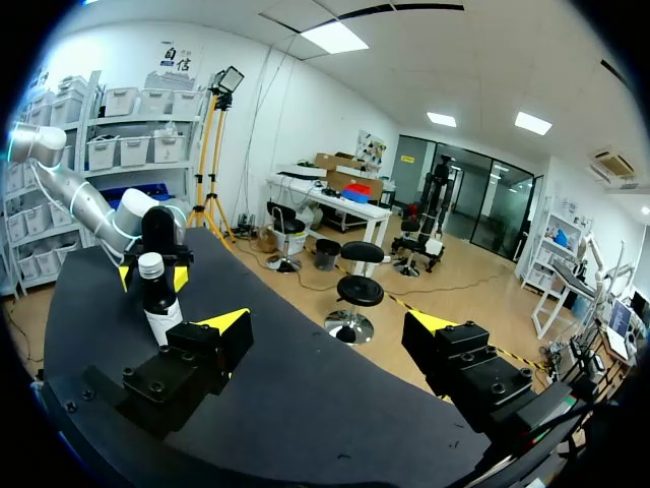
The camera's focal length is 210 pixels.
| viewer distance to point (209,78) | 5 feet. |
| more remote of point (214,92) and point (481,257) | Point (481,257). |
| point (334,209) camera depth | 11 feet. |
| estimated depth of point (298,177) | 7 feet. |
